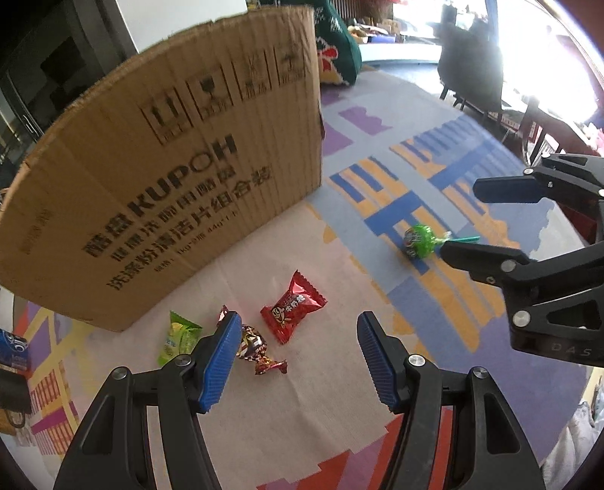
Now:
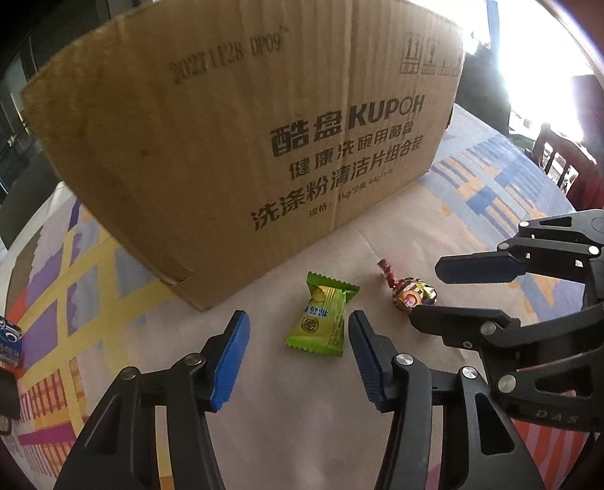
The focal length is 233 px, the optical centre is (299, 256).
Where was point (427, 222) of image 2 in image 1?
[297, 253]
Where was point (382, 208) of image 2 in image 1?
[250, 241]
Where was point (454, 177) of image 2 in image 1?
[362, 186]
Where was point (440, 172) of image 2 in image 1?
[343, 182]
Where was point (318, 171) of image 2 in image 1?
[137, 249]
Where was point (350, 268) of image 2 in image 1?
[208, 303]
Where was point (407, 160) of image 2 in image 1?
[258, 195]
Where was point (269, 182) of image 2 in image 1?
[105, 268]
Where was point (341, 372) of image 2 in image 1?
hidden
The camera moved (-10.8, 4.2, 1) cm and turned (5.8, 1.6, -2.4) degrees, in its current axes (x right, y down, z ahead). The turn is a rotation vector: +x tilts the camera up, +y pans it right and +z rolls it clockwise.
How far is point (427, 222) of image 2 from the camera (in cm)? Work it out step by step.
Same point in image 1: (297, 253)
Lens distortion: too large to triangulate
Estimated depth ≈ 16.2 cm
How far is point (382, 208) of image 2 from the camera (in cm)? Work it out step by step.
Same point in image 1: (250, 241)
Lens distortion: small
Without the rotation = (250, 241) rotated by (-5.8, -1.6, 2.4) degrees = (243, 262)
Disparity in x = 243 − 382 = -139 px
Pixels from centre = 243 − 299 = -56 px
Depth = (focal length × move right − pixels from centre × move ahead) ÷ disparity = (233 × (-10.8) − (-56) × 1) ÷ (-139) = (-2516.4 − (-56)) ÷ (-139) = -2460.4 ÷ (-139) = 17.7 cm
